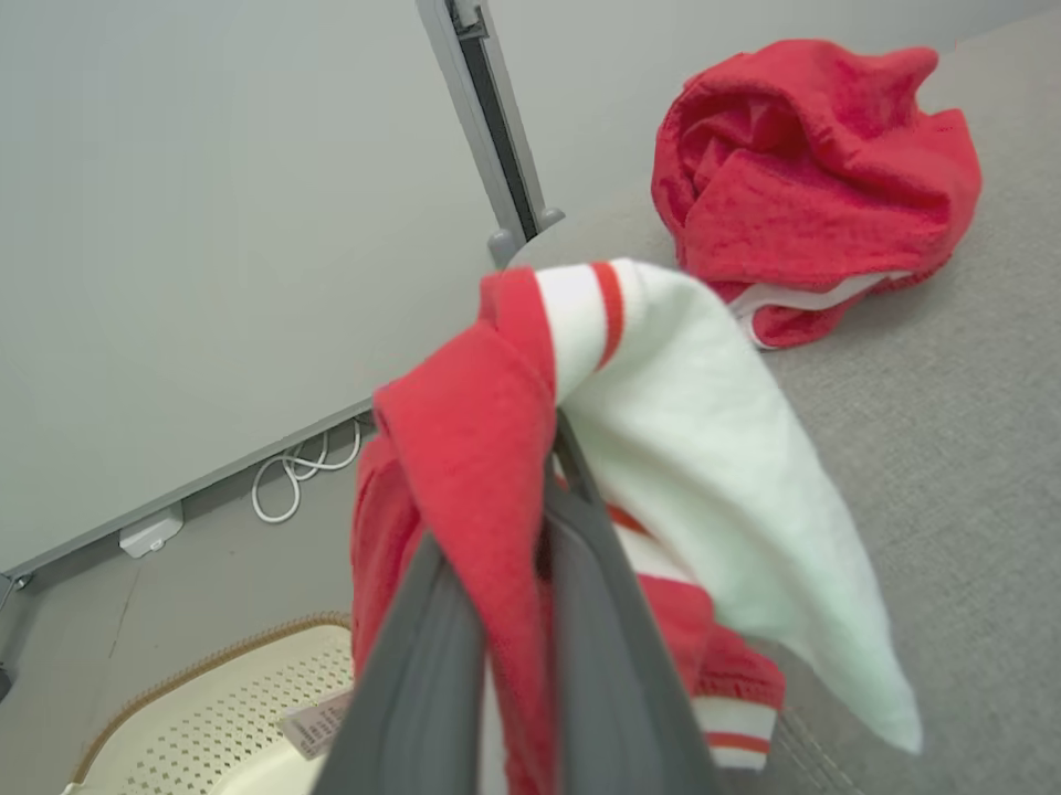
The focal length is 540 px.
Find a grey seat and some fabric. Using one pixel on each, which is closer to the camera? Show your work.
Grey seat: pixel (1009, 393), depth ≈ 20.5 cm
Fabric: pixel (818, 180), depth ≈ 23.6 cm
Comparison: 20.5 < 23.6
Closer: grey seat
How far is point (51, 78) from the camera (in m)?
0.53
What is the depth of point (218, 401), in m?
0.78
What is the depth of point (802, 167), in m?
0.24
